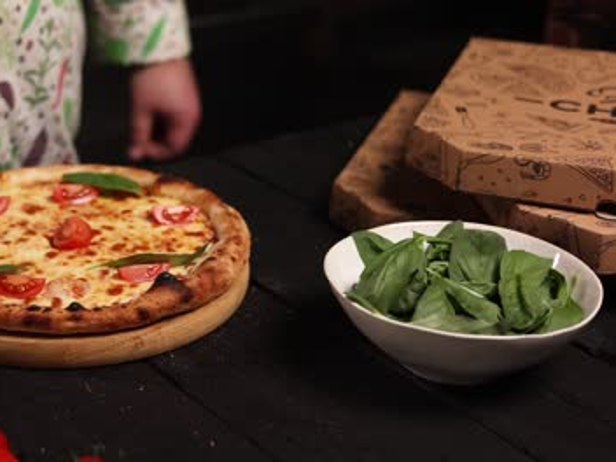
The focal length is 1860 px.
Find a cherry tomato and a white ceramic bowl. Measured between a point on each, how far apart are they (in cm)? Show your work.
Cherry tomato: at (18, 286), depth: about 150.4 cm
White ceramic bowl: at (461, 347), depth: about 138.8 cm
Offset in the image plane: about 34.5 cm
Depth offset = 150.4 - 138.8 = 11.6 cm
Straight-line distance = sqrt(offset in the image plane^2 + depth offset^2) = sqrt(34.5^2 + 11.6^2) = 36.4 cm
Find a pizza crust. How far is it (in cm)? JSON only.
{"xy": [65, 319], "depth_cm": 146.2}
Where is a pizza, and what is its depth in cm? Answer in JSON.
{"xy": [65, 249], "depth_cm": 158.6}
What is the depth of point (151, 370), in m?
1.48
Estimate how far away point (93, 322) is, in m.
1.46
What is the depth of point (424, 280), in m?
1.44
